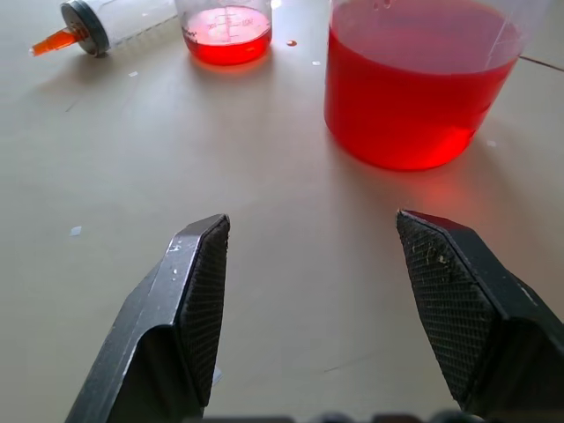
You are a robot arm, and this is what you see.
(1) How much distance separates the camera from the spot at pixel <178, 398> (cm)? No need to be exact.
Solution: 6 cm
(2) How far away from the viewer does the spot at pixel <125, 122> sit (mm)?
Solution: 211 mm
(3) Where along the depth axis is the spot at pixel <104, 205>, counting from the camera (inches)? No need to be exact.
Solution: 7 in
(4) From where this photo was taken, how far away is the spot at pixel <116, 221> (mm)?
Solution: 166 mm
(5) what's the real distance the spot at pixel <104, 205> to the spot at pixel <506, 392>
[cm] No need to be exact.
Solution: 17 cm
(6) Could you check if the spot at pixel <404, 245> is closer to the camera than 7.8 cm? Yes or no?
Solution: No
